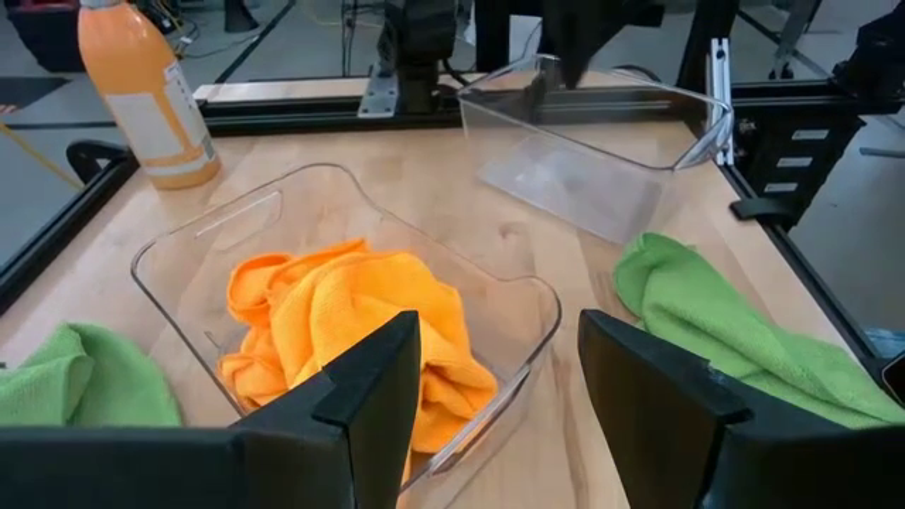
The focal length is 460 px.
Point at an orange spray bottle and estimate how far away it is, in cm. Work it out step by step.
Pixel: (133, 69)
Edges: (110, 110), (180, 69)
Size in pixels = sqrt((180 - 110)^2 + (110 - 69)^2) = 81 px
Real size: about 8.3 cm
Distance from the camera = focal length * real size / size in pixels = 460 * 8.3 / 81 = 47.1 cm
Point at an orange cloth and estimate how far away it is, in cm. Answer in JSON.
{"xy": [313, 301], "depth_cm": 29.1}
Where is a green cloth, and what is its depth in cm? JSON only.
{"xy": [693, 310], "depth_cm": 33.3}
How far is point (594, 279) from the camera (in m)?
0.418
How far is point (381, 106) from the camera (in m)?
0.636
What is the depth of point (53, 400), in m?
0.300
